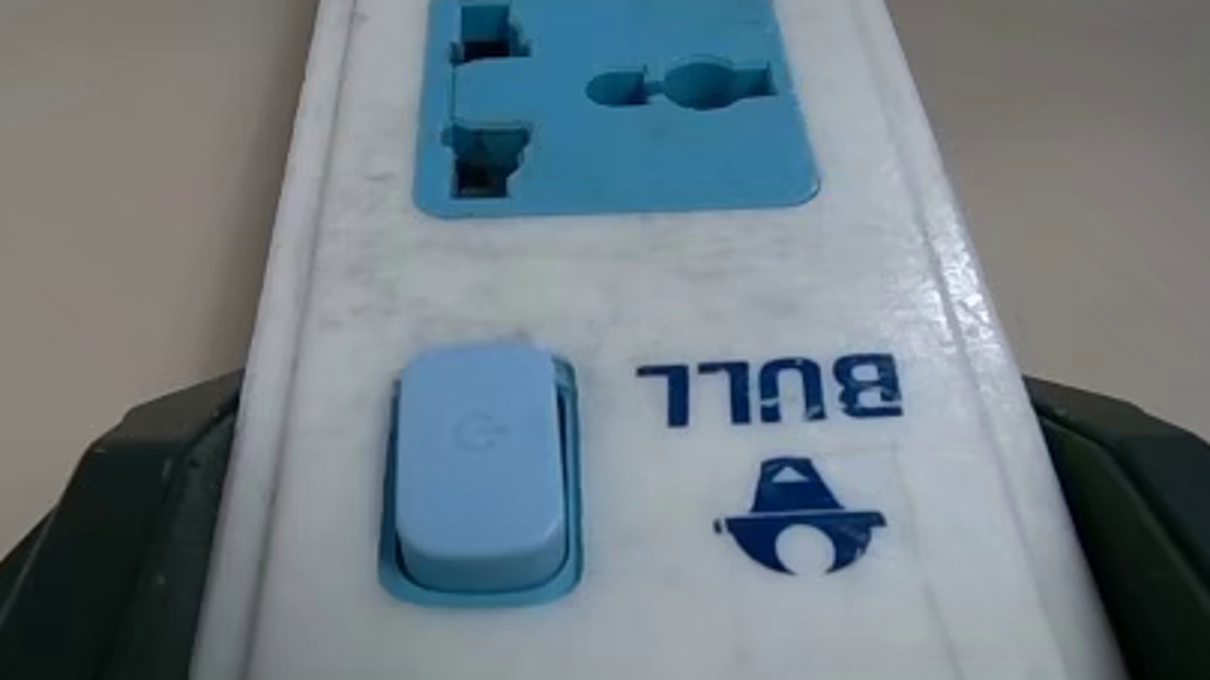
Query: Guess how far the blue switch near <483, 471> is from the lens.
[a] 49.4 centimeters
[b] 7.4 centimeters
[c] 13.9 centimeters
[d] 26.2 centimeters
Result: [b] 7.4 centimeters
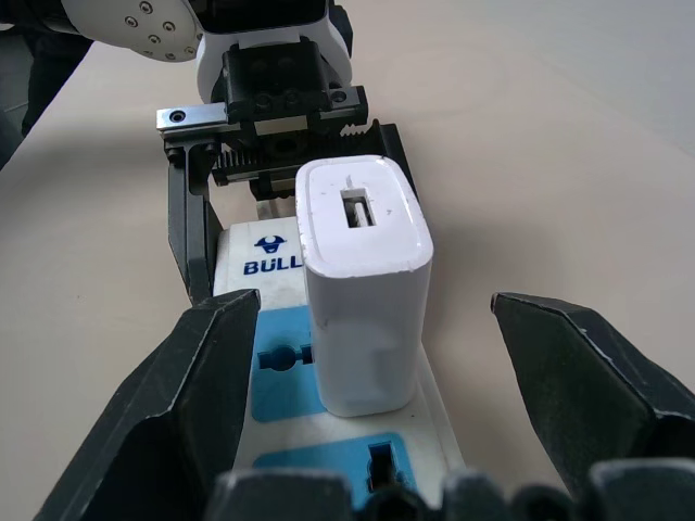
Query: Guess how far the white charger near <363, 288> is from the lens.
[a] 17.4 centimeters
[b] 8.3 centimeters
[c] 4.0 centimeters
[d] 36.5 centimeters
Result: [b] 8.3 centimeters
